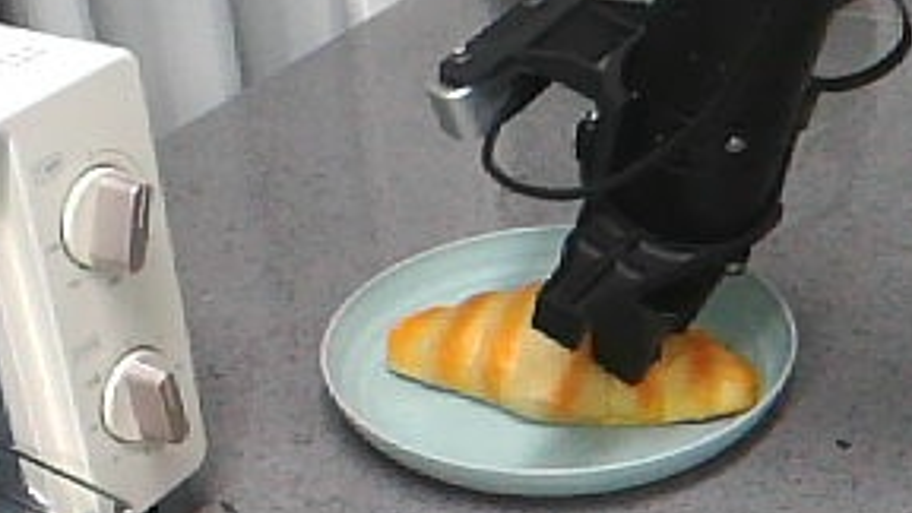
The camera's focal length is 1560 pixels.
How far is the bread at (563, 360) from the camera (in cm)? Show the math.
Actual size: about 14.9 cm
Edge pixels: (405, 319), (745, 408)
Apparent size = sqrt((745 - 405)^2 + (408 - 319)^2) = 351 px
Depth = focal length * actual size / apparent size = 1560 * 14.9 / 351 = 66.2 cm
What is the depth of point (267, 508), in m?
0.636
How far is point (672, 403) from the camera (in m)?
0.627
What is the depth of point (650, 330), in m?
0.600
